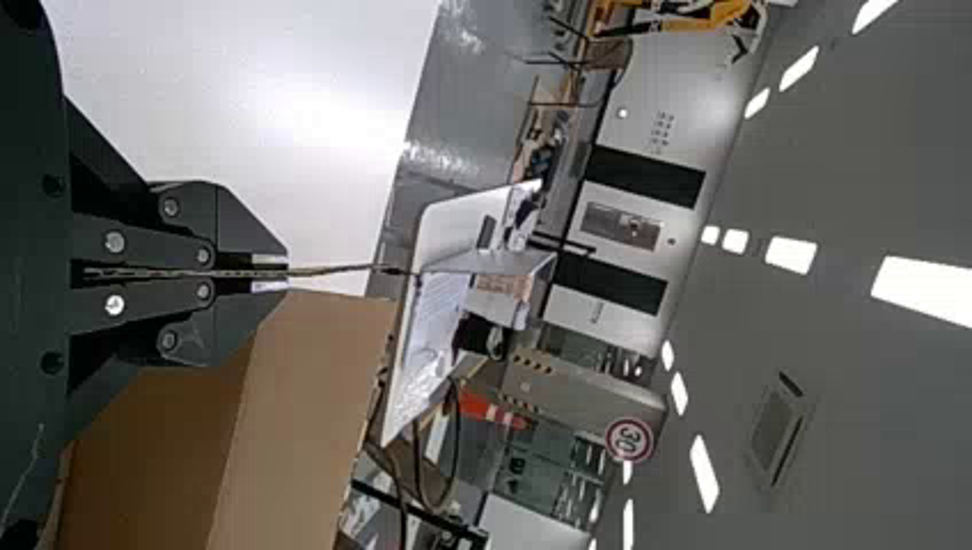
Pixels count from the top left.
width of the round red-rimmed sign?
approx. 0.43 meters
